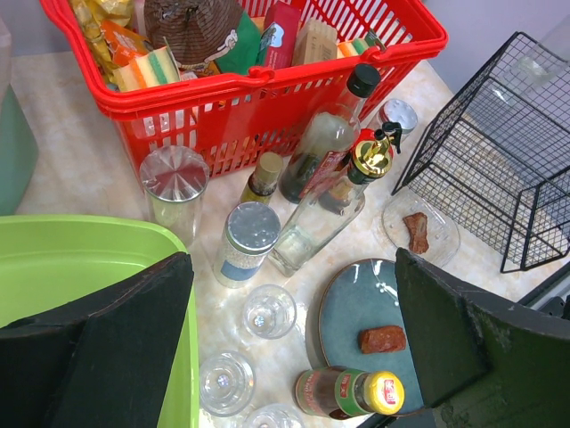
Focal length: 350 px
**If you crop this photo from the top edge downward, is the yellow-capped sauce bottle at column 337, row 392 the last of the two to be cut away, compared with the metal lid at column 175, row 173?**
Yes

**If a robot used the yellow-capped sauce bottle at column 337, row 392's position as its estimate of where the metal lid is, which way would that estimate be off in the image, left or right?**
Right

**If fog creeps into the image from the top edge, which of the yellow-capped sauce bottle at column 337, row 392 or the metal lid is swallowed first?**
The metal lid

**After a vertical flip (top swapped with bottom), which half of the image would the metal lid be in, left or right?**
Left

